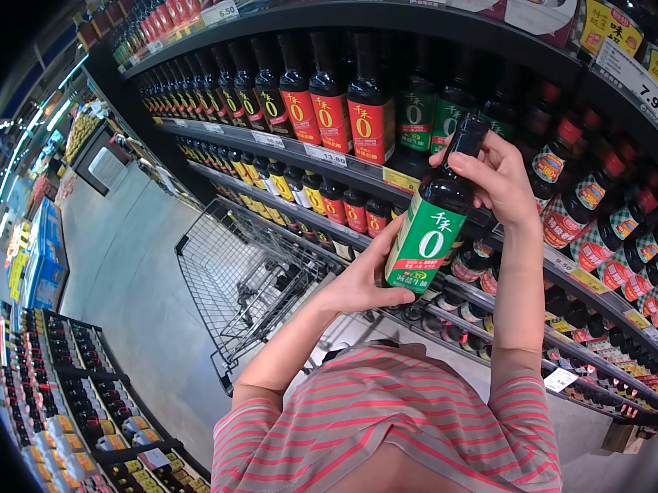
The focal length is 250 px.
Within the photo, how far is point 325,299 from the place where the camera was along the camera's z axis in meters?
0.33

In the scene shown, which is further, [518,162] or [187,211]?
[187,211]

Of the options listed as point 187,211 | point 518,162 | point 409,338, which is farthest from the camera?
point 187,211

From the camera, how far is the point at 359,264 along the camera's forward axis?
312mm

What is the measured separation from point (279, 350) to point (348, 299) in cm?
12.8

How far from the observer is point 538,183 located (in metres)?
0.25

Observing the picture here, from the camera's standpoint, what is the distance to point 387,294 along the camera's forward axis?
0.985 feet

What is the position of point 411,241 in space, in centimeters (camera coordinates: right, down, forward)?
(9.2, -0.6, 27.3)

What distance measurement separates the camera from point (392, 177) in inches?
15.24

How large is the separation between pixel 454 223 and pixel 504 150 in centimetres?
10.0

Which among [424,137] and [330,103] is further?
[424,137]

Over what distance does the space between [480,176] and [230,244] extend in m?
1.21

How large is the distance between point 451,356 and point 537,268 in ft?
3.91

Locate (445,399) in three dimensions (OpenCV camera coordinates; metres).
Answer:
(0.131, 0.178, 0.230)

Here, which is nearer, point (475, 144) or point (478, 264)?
point (475, 144)

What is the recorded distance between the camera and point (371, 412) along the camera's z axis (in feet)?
0.72

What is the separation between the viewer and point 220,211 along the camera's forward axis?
1.15 metres

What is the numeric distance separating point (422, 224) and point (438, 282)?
1.454 ft

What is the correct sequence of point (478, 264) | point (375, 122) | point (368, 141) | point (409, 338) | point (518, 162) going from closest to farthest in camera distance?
1. point (518, 162)
2. point (375, 122)
3. point (368, 141)
4. point (478, 264)
5. point (409, 338)

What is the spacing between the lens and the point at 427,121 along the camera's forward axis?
1.107 feet

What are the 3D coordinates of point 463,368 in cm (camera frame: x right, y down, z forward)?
(64.8, 59.8, 100.5)

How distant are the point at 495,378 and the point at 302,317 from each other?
29.7 cm

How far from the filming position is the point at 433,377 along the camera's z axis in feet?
0.90
